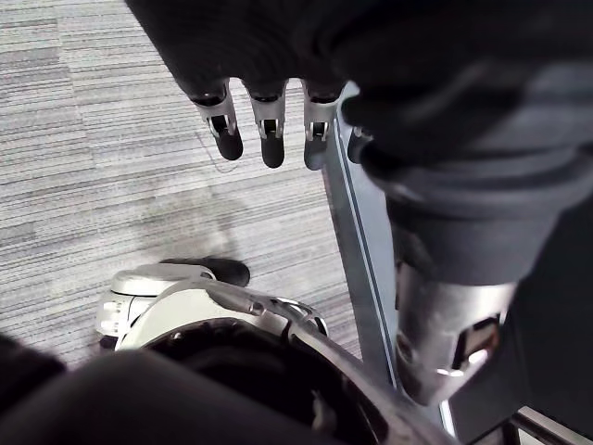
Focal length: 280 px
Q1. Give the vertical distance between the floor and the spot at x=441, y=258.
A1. Roughly 56.5 cm

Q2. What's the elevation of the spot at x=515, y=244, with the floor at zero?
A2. Roughly 57.5 cm

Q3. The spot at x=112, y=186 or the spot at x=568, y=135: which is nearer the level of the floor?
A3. The spot at x=112, y=186

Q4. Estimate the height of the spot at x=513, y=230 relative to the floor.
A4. Roughly 57.7 cm

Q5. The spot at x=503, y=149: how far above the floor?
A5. Roughly 58.4 cm

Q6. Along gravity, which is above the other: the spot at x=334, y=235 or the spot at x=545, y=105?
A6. The spot at x=545, y=105

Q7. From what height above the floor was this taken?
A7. Roughly 62.4 cm

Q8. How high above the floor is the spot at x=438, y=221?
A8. Roughly 56.9 cm

